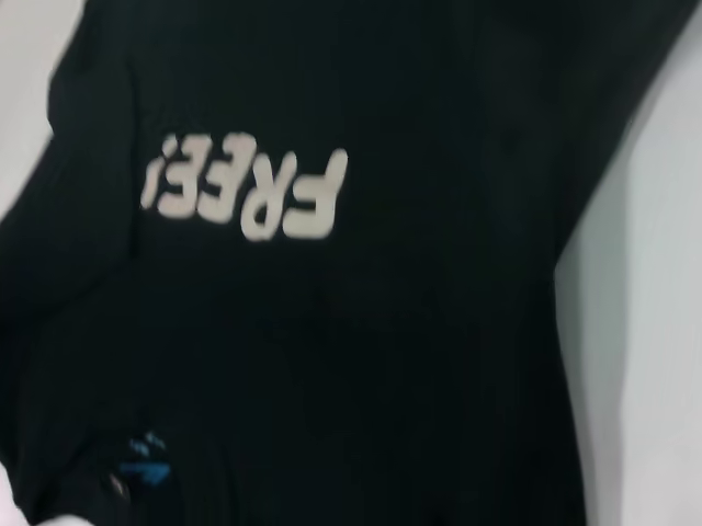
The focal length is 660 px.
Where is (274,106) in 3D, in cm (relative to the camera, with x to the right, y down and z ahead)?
(-4.8, -9.2, 38.4)

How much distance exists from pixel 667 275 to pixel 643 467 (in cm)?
6.3

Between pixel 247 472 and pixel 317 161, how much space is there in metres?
0.159

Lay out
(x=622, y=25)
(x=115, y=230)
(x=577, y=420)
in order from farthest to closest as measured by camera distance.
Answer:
(x=115, y=230), (x=622, y=25), (x=577, y=420)

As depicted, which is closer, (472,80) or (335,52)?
(472,80)

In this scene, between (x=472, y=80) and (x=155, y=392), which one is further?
(x=155, y=392)

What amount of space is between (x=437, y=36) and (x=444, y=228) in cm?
10.1

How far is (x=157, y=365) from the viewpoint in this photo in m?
0.379

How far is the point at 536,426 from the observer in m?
0.230

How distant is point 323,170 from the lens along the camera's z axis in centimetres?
34.3

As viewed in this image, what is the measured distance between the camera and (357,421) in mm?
285

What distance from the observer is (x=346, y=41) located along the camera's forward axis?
363 mm

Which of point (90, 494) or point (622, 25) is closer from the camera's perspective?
point (622, 25)

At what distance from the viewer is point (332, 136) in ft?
1.137

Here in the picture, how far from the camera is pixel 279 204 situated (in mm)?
356

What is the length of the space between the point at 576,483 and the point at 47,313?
38.2cm

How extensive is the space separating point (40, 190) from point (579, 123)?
425 millimetres

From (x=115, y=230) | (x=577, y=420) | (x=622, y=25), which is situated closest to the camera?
(x=577, y=420)

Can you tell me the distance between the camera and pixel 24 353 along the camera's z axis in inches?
18.50

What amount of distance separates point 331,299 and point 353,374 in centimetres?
3.9

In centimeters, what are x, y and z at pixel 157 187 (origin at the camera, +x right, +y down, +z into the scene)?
(-13.0, -5.0, 43.3)

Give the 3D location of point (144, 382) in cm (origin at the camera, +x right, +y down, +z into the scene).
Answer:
(-12.2, 6.7, 38.1)

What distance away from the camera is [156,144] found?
0.450m
